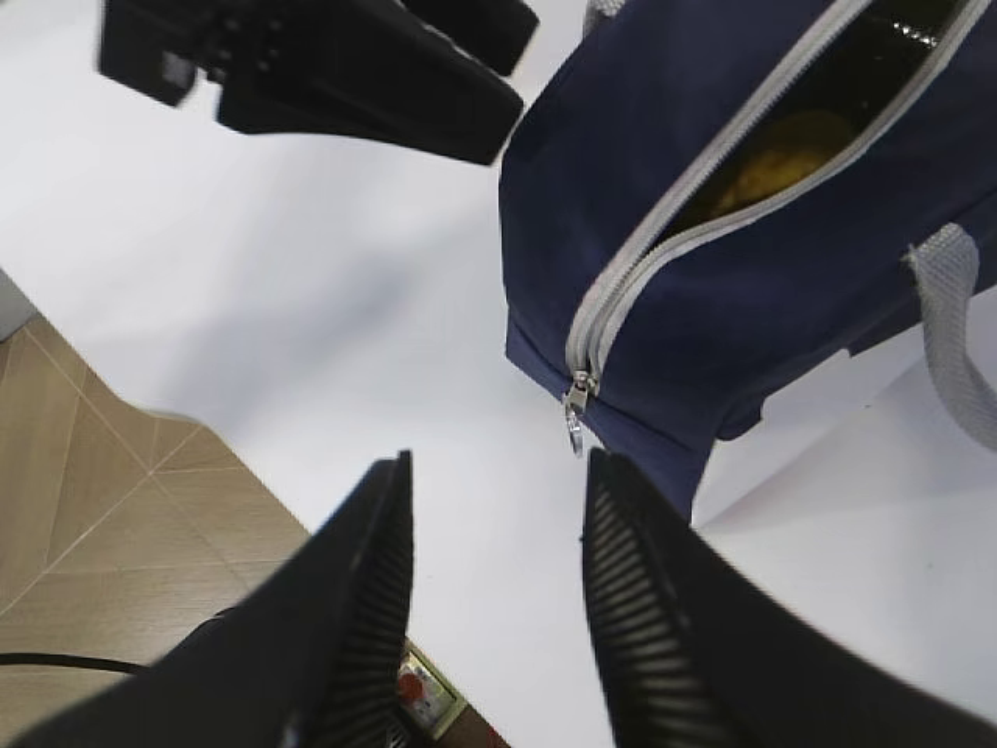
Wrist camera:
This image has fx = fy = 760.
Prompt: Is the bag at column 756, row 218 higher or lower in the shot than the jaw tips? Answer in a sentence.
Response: The bag at column 756, row 218 is higher in the shot.

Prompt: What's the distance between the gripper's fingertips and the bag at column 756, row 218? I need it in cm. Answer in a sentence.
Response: Right now, the bag at column 756, row 218 is 13.6 centimetres from the gripper tips.

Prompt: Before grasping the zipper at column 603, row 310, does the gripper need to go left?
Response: no

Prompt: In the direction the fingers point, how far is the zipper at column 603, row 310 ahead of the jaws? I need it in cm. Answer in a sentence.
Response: The forward offset of the zipper at column 603, row 310 from the gripper's fingertips along the approach axis is 11.3 centimetres.

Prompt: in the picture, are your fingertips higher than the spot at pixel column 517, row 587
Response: Yes.

